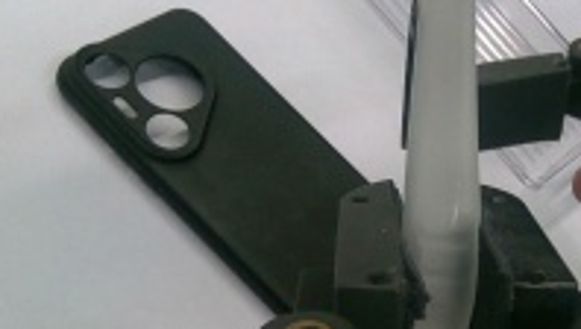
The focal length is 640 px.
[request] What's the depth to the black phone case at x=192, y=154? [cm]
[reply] That's 26 cm.
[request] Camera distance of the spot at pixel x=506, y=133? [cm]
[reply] 17 cm from the camera.
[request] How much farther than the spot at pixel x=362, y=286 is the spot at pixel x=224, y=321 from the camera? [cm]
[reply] About 17 cm.
